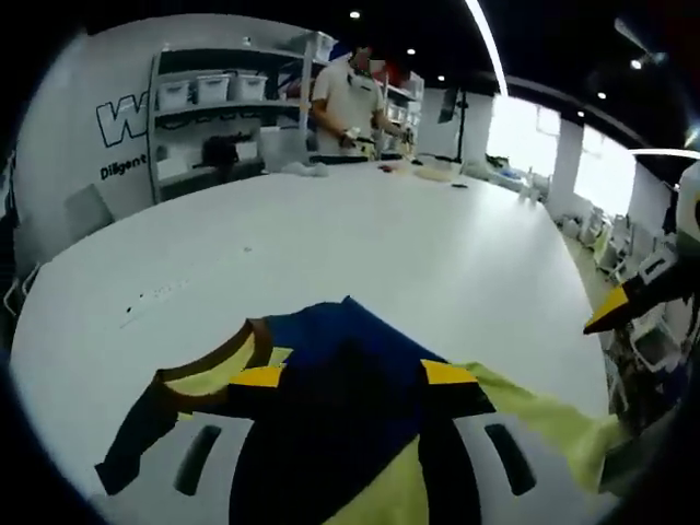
camera to the person seen at <348, 104> distance pls
1: 2428 millimetres 2: 1129 millimetres

2

For the wide white worktop seen at <327, 241> and the garment seen at <339, 362>, how much farther from the camera is the first?
1: 890 millimetres 2: 433 millimetres 3: 1828 millimetres 4: 211 millimetres

4

More than 100 millimetres between the camera and point <293, 325>?
1: No 2: Yes

2

i need the depth for point <198, 289>
1: 407 millimetres 2: 263 millimetres

2

Taking 2200 millimetres as the threshold, is point <452, 176> beyond it from the camera?
1: No 2: Yes

1

